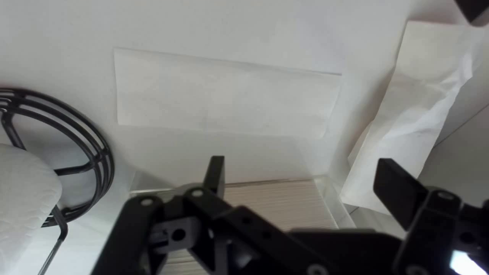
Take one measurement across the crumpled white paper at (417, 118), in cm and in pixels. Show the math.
Real size ≈ 7.1 cm
Endpoints: (381, 103), (441, 129)
Size in the image = sqrt((441 - 381)^2 + (129 - 103)^2) = 65 px
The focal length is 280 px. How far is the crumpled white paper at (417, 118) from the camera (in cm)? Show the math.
Depth = focal length * real size / size in the image = 280 * 7.1 / 65 = 30.6 cm
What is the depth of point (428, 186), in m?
0.350
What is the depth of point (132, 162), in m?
0.339
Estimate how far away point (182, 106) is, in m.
0.307
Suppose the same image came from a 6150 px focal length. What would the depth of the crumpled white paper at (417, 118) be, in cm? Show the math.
Depth = focal length * real size / size in the image = 6150 * 7.1 / 65 = 671.8 cm
